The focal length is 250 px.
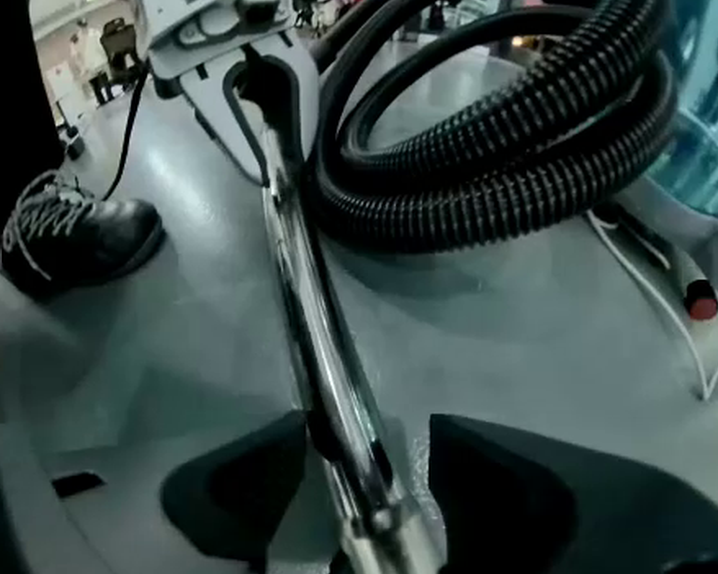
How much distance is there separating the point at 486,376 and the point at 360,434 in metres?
0.099

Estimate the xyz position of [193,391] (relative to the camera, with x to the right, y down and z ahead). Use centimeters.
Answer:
(-12.1, 7.5, 15.3)

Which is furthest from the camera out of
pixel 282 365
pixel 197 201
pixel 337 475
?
pixel 197 201

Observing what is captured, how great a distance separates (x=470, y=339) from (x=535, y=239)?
0.162 metres

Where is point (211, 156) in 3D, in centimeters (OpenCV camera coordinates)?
(-22.5, -20.1, 32.5)

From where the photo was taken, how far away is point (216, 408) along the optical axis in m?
0.148

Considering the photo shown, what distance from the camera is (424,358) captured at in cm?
17.2

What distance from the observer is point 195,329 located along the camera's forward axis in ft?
0.597

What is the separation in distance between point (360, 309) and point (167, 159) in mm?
425

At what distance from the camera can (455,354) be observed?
0.174 m

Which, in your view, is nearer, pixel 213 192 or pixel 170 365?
pixel 170 365

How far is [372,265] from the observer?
0.727 feet

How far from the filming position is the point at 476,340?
17.9 cm

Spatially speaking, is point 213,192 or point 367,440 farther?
point 213,192

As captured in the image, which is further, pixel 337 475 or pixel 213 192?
pixel 213 192

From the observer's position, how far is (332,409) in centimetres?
15.0

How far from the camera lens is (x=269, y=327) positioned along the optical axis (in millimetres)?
184

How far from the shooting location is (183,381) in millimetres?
157

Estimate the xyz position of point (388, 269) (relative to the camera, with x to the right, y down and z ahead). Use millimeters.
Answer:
(26, -16, 219)

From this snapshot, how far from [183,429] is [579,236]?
446 millimetres

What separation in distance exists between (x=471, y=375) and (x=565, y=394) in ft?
0.270

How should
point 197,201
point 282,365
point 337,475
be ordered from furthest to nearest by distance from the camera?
point 197,201
point 282,365
point 337,475

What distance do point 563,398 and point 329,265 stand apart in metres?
0.224
